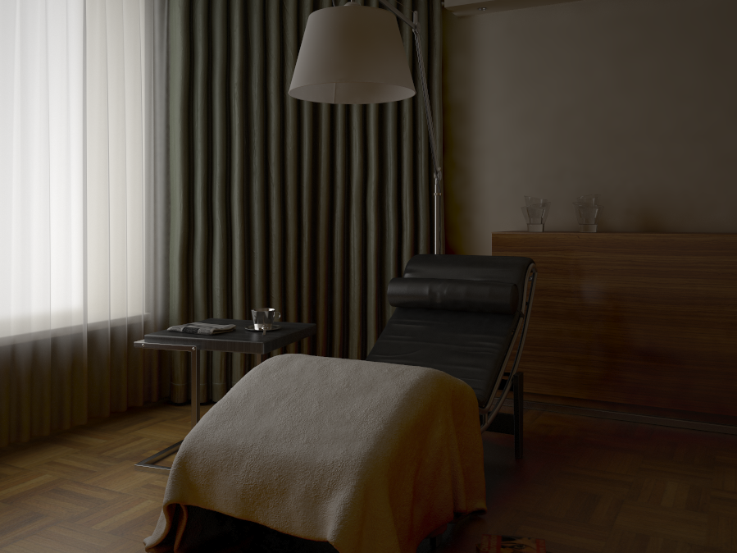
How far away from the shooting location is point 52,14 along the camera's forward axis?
10.1 ft

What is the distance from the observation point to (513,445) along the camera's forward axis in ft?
10.4

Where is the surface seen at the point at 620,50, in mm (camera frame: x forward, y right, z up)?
(3826, 1350, 1210)

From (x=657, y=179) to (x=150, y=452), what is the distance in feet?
9.25

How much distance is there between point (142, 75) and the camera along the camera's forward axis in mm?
3554

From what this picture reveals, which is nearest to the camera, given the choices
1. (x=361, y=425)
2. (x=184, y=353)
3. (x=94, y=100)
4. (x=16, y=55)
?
(x=361, y=425)

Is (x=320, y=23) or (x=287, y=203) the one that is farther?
(x=287, y=203)

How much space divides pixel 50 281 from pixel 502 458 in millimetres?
2041

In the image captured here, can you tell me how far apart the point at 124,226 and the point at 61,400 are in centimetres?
84

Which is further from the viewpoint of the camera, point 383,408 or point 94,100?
point 94,100

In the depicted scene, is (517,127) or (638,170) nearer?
(638,170)

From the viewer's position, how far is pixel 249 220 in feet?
12.5

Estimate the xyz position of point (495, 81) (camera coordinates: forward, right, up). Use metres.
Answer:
(4.15, 0.74, 1.13)

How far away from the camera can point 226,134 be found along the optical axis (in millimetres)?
3776

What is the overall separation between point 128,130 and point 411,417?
2248 millimetres

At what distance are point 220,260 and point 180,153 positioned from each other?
58cm

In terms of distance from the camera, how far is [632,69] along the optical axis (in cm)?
381

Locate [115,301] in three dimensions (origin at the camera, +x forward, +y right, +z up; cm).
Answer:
(349, -122, -12)

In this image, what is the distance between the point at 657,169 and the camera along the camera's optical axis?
149 inches

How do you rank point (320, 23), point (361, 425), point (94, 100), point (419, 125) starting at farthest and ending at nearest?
point (419, 125), point (94, 100), point (320, 23), point (361, 425)

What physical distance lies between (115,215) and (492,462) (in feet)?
6.75

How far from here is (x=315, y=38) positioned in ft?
7.79

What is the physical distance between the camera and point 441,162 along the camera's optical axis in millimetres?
4104
